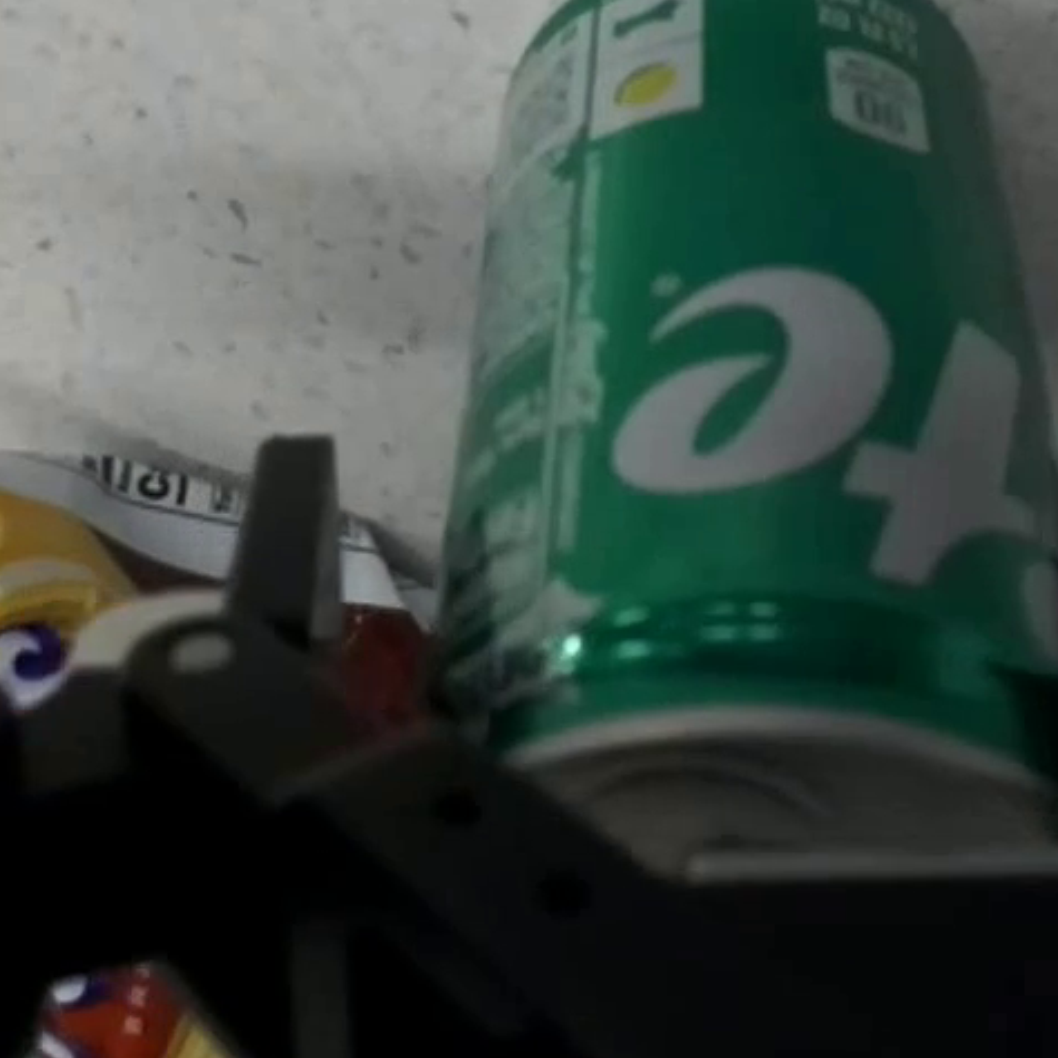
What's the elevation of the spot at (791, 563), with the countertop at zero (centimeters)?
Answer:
8.6
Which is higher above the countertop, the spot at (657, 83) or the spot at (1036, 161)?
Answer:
spot at (657, 83)
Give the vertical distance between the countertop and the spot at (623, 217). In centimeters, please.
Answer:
4.5
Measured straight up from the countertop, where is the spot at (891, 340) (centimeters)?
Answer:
6.1
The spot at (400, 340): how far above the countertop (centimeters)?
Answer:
0.0
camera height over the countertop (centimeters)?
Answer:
16.4
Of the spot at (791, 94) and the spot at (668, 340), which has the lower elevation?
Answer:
spot at (791, 94)
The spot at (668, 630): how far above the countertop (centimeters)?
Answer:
9.1
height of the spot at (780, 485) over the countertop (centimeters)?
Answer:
7.8
